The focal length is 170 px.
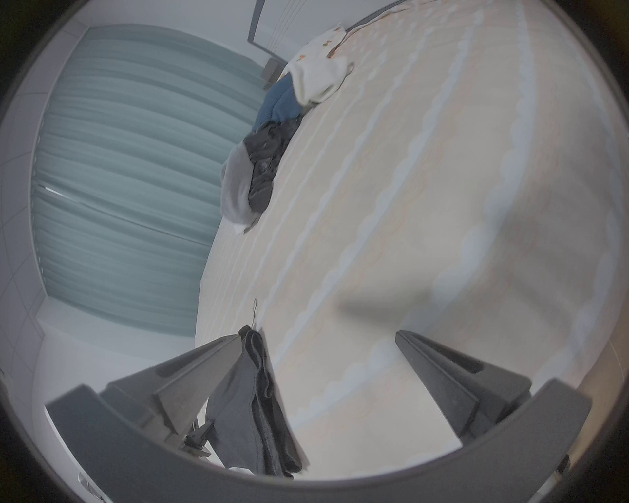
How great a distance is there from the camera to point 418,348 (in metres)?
0.065

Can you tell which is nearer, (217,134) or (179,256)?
(217,134)

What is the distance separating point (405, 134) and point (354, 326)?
0.170 metres

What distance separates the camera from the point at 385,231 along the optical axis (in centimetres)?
12.0

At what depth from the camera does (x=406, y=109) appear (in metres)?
0.126

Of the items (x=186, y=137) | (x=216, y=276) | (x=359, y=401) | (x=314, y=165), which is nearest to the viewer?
(x=359, y=401)

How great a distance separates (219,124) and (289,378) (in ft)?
5.441

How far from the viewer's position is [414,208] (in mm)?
106

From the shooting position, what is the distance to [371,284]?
0.388ft

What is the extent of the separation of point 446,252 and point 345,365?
104mm

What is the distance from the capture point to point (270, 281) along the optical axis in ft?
0.811

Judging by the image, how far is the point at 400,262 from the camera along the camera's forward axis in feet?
0.346

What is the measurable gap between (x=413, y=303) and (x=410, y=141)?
13.0cm

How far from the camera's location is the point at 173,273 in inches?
59.75

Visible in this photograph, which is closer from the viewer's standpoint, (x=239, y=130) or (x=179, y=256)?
(x=239, y=130)

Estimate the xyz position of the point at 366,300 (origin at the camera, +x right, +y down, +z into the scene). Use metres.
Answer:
(0.038, 0.035, 0.117)

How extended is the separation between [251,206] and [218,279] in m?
0.423

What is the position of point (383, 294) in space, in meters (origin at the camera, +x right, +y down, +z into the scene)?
(0.047, 0.029, 0.109)

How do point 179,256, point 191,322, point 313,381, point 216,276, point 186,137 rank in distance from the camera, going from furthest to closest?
point 191,322 > point 179,256 > point 186,137 > point 216,276 > point 313,381

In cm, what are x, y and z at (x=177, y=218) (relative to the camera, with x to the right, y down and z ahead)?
(-125.9, -30.8, 129.0)

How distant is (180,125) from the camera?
92.0cm

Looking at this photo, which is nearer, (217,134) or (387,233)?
(387,233)

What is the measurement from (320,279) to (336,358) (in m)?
0.073
